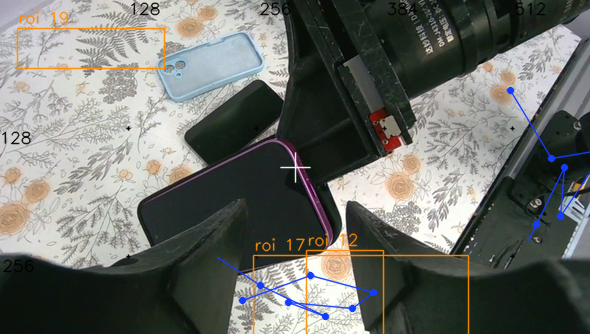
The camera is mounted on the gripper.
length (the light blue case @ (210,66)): 15.5 cm
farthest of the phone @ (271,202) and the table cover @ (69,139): the table cover
